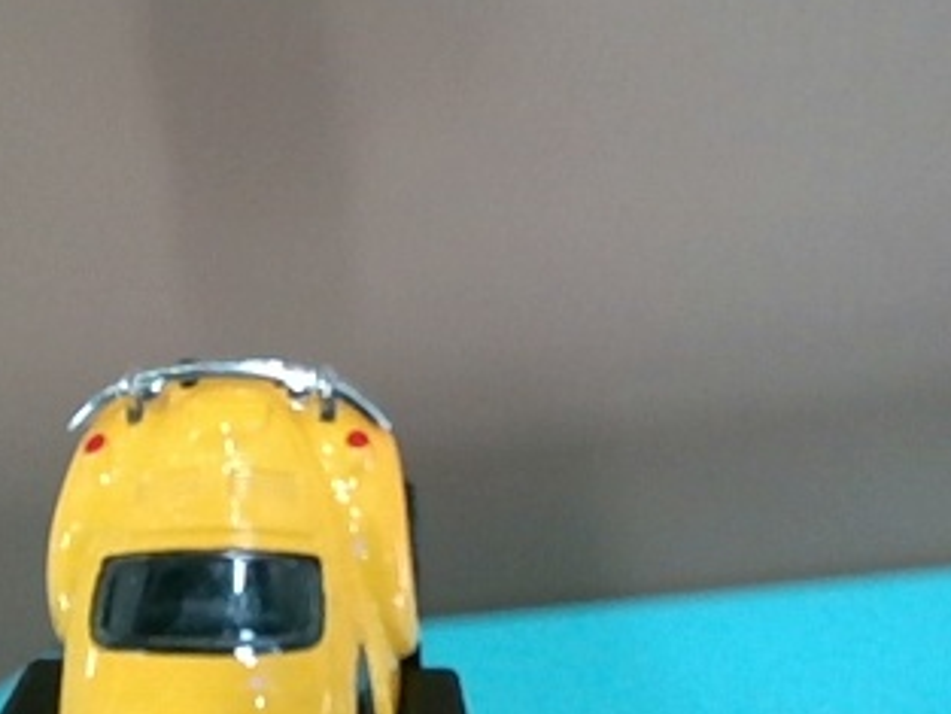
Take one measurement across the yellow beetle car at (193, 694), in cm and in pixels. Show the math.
Real span ≈ 3.9 cm
Edges: (63, 696), (397, 691)
Span in the image = √((397 − 63)² + (696 − 691)²) = 334 px
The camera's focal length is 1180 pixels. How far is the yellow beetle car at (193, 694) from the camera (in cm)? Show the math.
Depth = focal length × real span / span in the image = 1180 × 3.9 / 334 = 13.8 cm
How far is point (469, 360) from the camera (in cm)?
32.0
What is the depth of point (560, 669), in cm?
26.6
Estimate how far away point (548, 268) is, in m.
0.310
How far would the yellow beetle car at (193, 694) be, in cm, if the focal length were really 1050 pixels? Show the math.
Depth = focal length × real span / span in the image = 1050 × 3.9 / 334 = 12.3 cm
